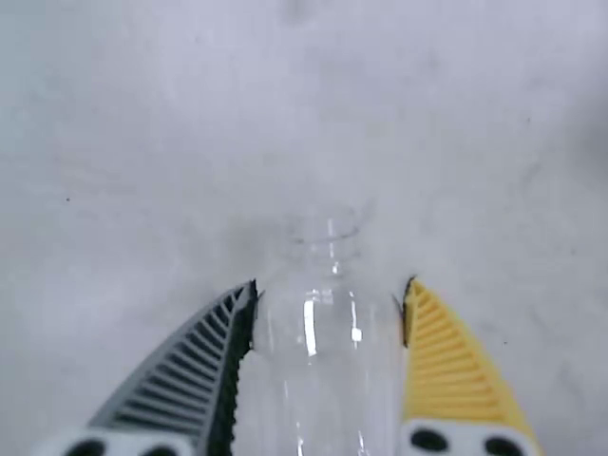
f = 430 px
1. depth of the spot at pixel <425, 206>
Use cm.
15cm
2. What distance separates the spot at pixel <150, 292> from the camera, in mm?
156mm
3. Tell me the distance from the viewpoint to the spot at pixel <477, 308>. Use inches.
6in
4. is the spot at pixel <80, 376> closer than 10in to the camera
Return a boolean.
true
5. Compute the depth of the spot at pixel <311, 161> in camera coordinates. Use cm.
15cm
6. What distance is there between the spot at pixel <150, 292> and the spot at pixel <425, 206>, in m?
0.10m
